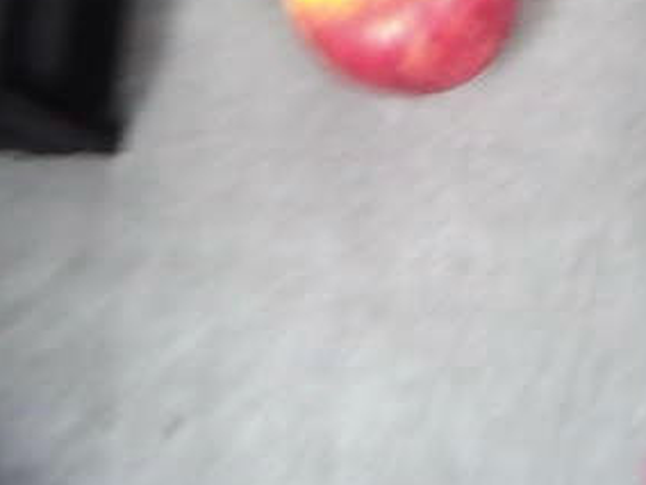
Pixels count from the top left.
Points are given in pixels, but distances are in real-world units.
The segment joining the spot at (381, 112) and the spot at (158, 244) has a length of 9 centimeters.
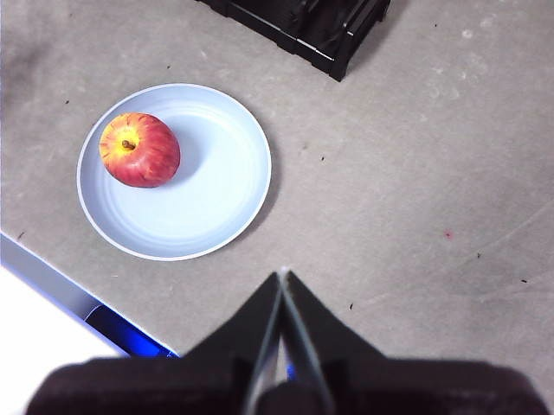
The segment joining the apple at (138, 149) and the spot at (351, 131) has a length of 23 centimeters.
